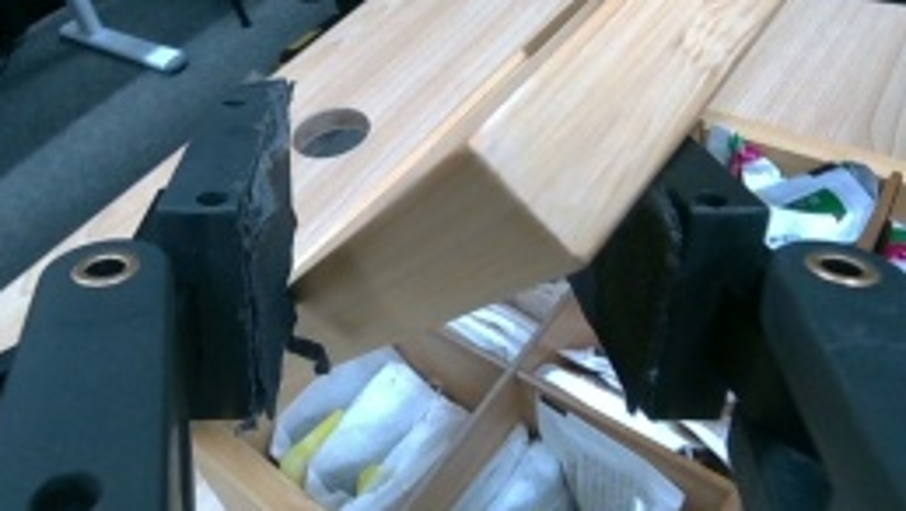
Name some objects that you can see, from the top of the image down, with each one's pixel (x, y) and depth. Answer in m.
1. tea bag packet: [837, 201], 0.270 m
2. tea bag packet: [501, 330], 0.265 m
3. tea bag packet: [578, 386], 0.239 m
4. tea bag packet: [393, 400], 0.269 m
5. tea bag packet: [299, 432], 0.265 m

